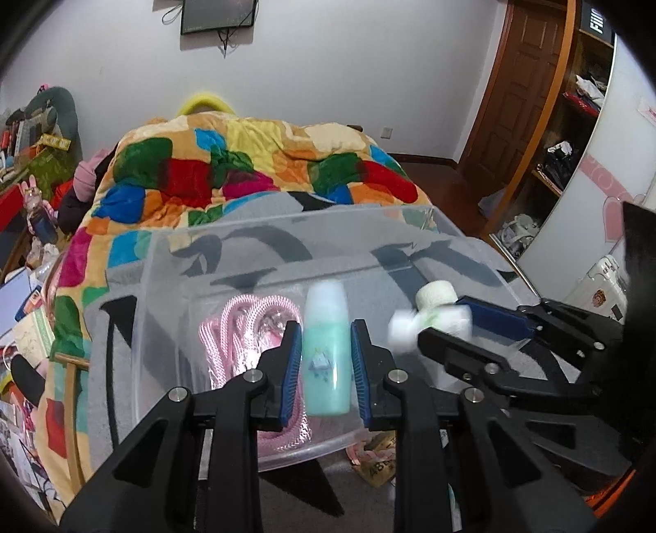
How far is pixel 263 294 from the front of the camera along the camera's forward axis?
0.218 meters

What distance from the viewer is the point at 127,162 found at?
39.9 centimetres

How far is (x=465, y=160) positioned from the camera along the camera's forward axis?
196.4cm

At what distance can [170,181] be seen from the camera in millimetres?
472

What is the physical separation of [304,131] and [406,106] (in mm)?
1362

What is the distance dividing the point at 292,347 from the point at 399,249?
199 mm

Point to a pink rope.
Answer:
(242, 328)

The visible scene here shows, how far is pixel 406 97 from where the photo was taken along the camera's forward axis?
152.4 centimetres

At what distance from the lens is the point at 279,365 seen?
8.5cm

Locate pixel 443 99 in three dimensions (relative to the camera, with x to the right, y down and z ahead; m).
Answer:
(0.960, -1.373, 1.606)

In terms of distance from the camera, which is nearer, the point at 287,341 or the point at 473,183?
the point at 287,341

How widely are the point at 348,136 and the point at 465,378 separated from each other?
0.766 metres

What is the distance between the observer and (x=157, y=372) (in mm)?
102

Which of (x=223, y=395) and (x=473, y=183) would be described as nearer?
(x=223, y=395)

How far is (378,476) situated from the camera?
0.378ft

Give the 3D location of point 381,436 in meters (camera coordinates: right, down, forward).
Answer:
(0.036, 0.116, 0.138)

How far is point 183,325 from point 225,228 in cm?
8.5

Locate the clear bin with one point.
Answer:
[286,229]

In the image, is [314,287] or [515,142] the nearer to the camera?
[314,287]

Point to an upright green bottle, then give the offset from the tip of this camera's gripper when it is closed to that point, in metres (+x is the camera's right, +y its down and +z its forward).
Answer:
(328, 349), offset (0.000, 0.002, -0.025)
